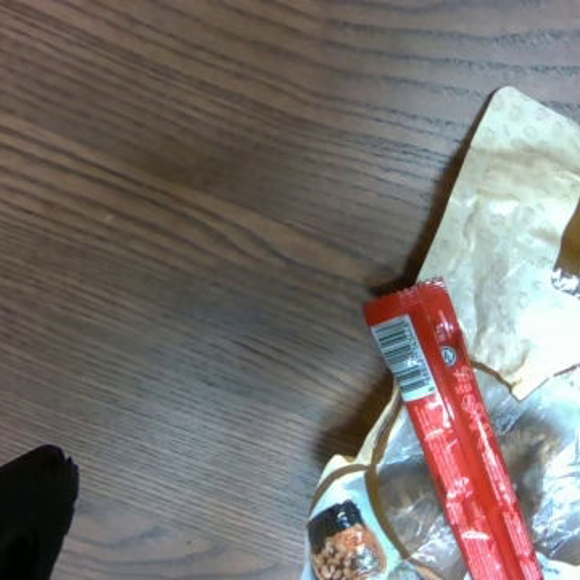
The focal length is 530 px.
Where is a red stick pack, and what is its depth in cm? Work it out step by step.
Pixel: (413, 321)
Opposite edges: (425, 453), (491, 427)
Apparent size = sqrt((491 - 425)**2 + (453 - 427)**2) = 71 px
True size ~ 2.7 cm
Distance = focal length * true size / apparent size = 530 * 2.7 / 71 = 20.2 cm
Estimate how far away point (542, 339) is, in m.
0.199
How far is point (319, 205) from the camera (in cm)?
20.8
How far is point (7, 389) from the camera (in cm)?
23.2
